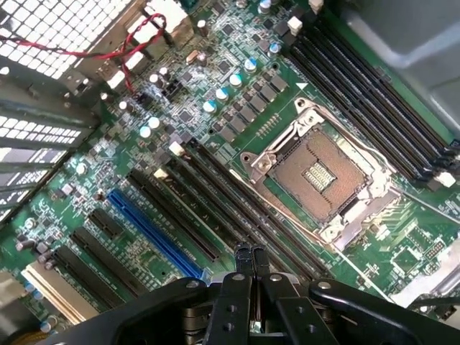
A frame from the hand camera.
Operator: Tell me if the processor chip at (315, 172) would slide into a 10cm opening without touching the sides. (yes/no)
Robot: Yes.
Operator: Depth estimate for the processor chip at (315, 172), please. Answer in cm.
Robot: 20.7
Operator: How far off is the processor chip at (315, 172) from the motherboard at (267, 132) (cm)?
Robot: 4.5
